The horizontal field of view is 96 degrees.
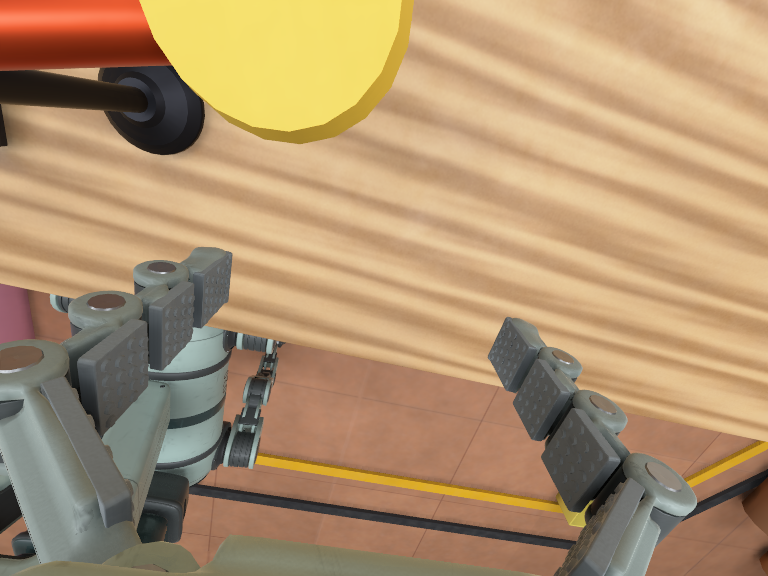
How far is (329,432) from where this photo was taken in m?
1.655

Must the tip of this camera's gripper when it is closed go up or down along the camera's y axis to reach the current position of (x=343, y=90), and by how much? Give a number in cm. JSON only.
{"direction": "up", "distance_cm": 6.4}

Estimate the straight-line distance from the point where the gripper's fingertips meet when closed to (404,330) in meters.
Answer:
0.373

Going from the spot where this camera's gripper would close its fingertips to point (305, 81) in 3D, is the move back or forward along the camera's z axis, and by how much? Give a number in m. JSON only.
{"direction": "back", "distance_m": 0.052}

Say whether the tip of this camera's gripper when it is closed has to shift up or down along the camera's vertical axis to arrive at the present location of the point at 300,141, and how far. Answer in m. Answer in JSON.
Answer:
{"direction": "up", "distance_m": 0.056}

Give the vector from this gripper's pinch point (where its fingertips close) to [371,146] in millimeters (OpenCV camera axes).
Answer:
(-9, -175, 261)

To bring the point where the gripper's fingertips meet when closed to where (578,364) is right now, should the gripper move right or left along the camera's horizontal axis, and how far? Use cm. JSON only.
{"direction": "right", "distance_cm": 7.7}

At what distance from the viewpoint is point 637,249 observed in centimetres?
47.1

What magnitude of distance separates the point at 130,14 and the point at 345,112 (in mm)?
72

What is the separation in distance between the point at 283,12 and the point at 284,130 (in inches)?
1.11

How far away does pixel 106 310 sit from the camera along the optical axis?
0.281ft

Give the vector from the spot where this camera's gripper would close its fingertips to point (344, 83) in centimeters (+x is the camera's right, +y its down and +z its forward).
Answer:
(-0.5, -6.6, -5.2)

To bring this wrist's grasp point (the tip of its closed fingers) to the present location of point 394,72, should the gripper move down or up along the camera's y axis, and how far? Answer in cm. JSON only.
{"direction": "up", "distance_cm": 7.4}

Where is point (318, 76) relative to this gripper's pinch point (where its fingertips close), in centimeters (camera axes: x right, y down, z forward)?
(-1.2, -6.7, -5.3)

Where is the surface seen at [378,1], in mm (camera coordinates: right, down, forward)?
(-1, -74, 90)

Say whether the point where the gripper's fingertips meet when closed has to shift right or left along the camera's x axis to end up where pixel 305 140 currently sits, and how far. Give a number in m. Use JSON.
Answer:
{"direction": "left", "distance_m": 0.020}

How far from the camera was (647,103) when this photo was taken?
0.397 meters

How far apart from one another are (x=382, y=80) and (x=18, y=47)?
0.116 m

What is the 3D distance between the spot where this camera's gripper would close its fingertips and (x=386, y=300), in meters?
0.346

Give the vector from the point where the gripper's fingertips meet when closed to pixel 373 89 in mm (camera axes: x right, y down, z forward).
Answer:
(3, -66, -48)
